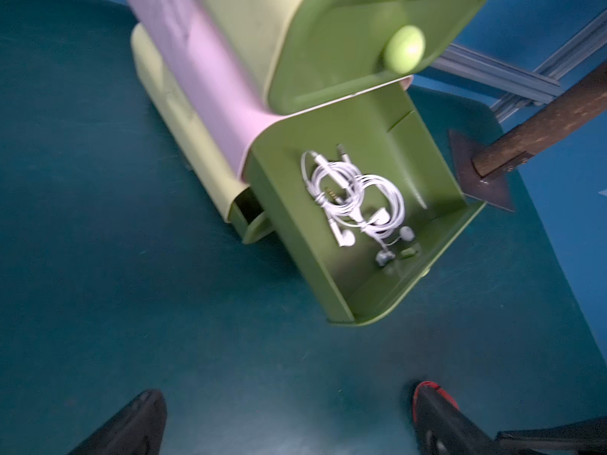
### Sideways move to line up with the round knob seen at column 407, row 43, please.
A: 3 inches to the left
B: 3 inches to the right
B

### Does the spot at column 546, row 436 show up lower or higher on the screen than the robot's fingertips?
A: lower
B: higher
A

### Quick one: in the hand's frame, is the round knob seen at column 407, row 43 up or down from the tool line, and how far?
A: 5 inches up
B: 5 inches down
A

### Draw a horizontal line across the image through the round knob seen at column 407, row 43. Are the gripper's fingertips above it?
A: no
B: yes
A

